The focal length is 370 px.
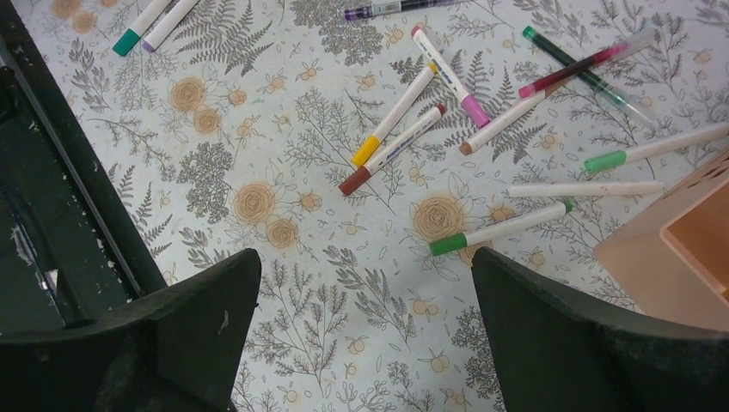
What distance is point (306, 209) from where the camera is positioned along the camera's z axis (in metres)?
0.345

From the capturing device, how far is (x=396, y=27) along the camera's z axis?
1.247 feet

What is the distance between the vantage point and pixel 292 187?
1.154 ft

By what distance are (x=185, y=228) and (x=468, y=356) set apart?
0.281 meters

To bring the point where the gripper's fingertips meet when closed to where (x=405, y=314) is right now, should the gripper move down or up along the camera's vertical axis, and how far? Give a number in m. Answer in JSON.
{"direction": "down", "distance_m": 0.070}

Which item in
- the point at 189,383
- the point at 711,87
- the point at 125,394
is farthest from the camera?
the point at 711,87

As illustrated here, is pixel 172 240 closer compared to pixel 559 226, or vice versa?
pixel 559 226

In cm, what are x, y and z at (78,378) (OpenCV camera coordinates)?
(-4.5, 2.6, 5.7)

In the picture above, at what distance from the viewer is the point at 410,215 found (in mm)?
332

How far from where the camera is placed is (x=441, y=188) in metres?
0.335

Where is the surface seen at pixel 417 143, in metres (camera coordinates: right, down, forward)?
(0.046, -0.062, 0.348)

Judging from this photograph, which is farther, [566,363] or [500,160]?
[500,160]

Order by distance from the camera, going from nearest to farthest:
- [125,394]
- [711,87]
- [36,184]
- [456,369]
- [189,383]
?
[125,394] < [189,383] < [456,369] < [711,87] < [36,184]

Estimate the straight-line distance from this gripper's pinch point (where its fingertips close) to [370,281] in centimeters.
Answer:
17.8

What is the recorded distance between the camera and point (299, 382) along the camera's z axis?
30.9cm

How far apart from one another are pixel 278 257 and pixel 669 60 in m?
0.401

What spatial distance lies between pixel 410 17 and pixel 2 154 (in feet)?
1.505

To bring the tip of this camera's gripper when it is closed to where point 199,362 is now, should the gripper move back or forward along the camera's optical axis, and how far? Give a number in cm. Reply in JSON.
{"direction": "back", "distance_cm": 5.3}

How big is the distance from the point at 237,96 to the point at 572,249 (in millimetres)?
348

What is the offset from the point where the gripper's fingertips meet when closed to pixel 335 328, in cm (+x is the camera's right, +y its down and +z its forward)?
(-2.7, 8.2, 16.7)

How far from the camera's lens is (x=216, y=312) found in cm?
10.7

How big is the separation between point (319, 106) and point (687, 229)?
32.8 cm

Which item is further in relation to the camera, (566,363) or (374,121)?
(374,121)

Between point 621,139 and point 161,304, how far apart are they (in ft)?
1.223

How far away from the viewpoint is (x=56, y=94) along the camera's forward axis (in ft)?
1.355

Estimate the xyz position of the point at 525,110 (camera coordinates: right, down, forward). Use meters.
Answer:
(0.144, -0.091, 0.338)

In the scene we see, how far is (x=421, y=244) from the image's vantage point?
1.067 ft
